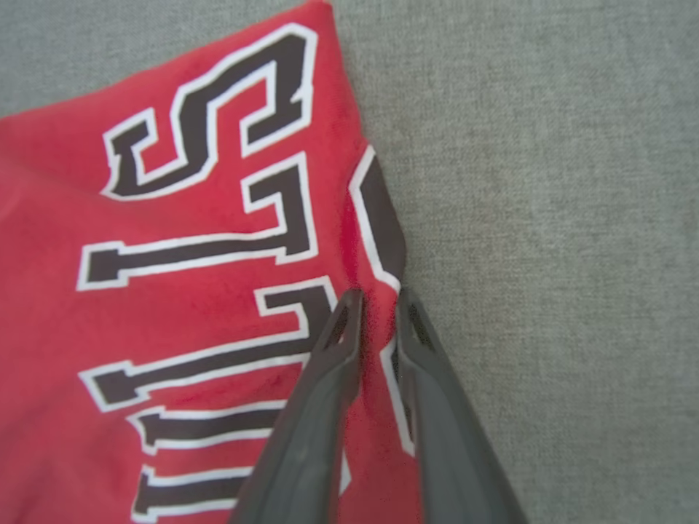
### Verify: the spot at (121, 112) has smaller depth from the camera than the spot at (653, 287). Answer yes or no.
no

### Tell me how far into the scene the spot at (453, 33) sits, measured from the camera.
9.7 cm

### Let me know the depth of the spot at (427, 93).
9.8 cm

